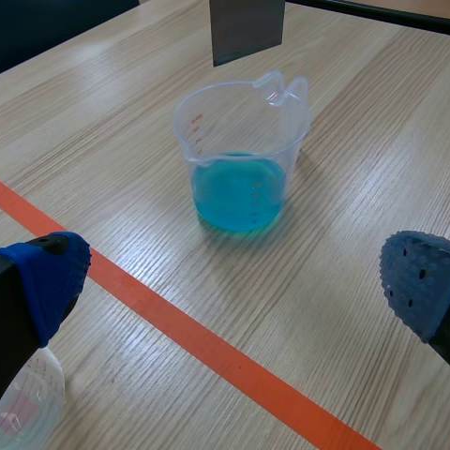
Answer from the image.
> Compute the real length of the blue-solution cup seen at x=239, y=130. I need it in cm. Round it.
11 cm.
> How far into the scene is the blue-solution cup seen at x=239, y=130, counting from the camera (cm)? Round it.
30 cm.
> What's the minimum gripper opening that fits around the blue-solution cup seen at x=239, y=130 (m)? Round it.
0.08 m.
